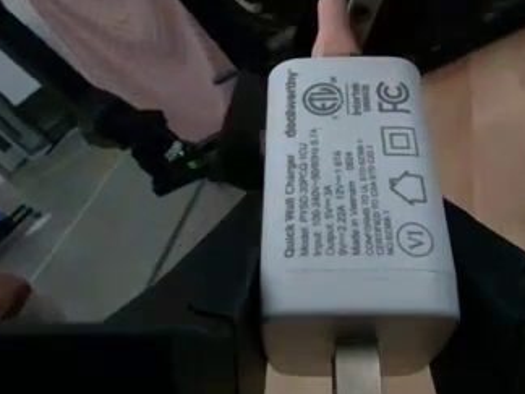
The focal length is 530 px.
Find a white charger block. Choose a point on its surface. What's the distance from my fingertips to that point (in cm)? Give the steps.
Where the fingertips would meet: at (341, 214), depth ≈ 10.9 cm
White charger block: at (358, 282), depth ≈ 7.0 cm
Ahead = object depth − fingertip depth = 7.0 − 10.9 = -3.9 cm
Right of the fingertips ≈ -0.1 cm
Down from the fingertips ≈ 0.3 cm
Total distance = √(ahead² + right² + down²) = √((-3.9)² + (-0.1)² + 0.3²) = 3.9 cm
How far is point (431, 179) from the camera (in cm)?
8.0
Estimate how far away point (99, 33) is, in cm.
251.9
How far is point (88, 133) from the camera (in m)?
0.691
